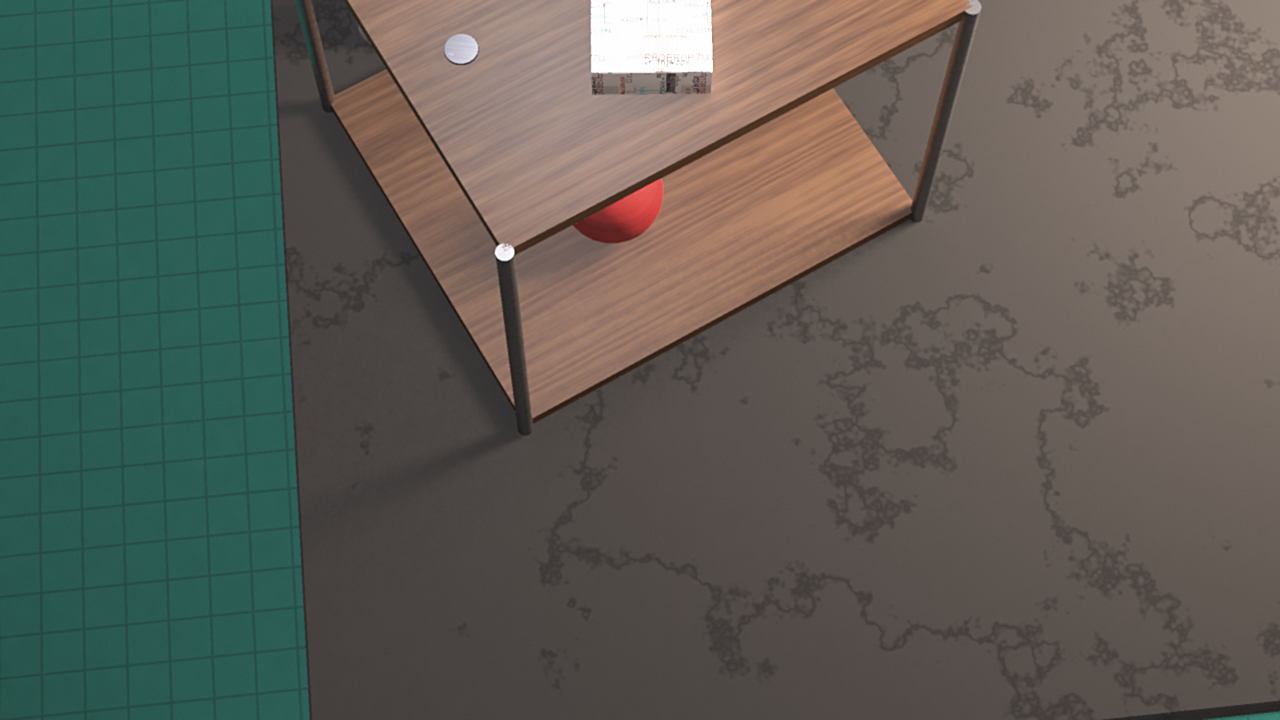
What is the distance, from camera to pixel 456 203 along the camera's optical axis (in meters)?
1.756

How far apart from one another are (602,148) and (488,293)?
31.3 cm

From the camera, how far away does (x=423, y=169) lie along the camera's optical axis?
5.798 feet

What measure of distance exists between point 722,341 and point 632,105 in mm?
319

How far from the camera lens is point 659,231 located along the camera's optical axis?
1.748 metres

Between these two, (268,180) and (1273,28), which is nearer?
(1273,28)

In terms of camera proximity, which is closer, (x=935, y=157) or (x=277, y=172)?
(x=935, y=157)

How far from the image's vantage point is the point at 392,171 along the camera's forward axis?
5.795 ft

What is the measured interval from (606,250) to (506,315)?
263 millimetres

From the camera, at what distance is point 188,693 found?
2.526m

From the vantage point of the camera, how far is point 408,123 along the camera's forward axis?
178.2 centimetres

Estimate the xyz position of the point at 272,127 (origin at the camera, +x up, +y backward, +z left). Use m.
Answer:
(0.284, -2.793, 0.449)

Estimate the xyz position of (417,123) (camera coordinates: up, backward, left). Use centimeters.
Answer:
(18.4, -178.2, 17.3)

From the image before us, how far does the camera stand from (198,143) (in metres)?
2.785

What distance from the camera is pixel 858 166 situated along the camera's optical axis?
1.770 meters

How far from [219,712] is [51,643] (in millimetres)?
208

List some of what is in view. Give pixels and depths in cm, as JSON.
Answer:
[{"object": "coin", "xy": [461, 49], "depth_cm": 146.5}]

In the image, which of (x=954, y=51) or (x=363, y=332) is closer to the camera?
(x=954, y=51)
